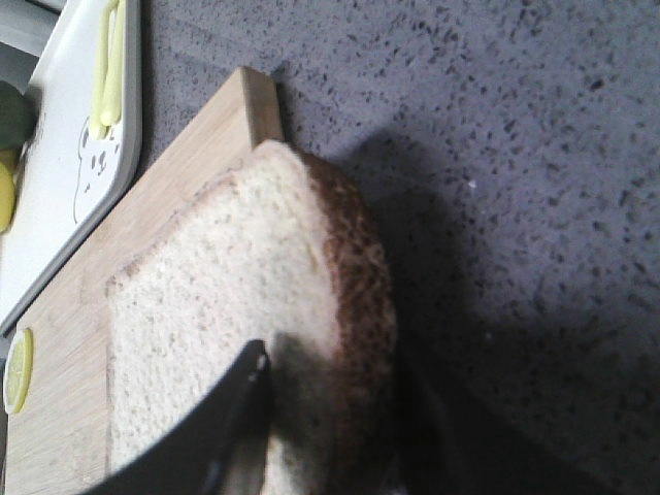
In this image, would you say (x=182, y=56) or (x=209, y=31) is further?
(x=182, y=56)

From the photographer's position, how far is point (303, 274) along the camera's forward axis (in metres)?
0.111

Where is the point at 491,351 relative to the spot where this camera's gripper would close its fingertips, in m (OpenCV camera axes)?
(0.036, -0.005, 0.004)

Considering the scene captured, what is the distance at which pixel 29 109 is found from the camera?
54.9cm

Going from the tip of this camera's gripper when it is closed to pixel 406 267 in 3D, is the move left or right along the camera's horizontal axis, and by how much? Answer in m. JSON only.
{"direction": "right", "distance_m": 0.020}

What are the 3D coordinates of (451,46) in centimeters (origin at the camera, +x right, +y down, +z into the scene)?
(3.6, -5.4, 14.6)

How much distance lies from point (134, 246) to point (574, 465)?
212 mm

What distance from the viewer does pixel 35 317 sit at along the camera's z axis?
36.2cm

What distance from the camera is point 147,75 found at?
1.079 feet

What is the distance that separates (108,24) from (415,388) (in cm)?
39.1

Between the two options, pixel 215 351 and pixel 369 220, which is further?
pixel 215 351

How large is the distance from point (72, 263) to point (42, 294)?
0.060 meters

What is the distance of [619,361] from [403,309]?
54mm

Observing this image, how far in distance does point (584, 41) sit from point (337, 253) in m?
0.075

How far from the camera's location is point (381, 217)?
154 millimetres

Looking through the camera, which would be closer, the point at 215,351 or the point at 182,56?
the point at 215,351

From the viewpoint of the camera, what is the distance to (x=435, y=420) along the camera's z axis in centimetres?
7.8

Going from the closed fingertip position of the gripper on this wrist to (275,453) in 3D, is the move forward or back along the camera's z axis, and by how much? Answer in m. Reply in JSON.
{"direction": "back", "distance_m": 0.017}

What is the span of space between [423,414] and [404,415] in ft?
0.047

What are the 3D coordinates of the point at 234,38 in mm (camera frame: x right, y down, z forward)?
(-45, -96, 249)

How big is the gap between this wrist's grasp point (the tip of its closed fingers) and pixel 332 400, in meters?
0.022

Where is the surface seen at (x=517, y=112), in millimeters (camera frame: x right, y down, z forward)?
(47, -30, 127)

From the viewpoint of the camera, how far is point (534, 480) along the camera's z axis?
6.1 centimetres

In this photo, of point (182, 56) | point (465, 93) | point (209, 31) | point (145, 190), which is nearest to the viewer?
point (465, 93)

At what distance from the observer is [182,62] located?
0.965 ft

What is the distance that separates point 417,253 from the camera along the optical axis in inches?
5.56

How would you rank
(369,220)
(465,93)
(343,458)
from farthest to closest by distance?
1. (465,93)
2. (369,220)
3. (343,458)
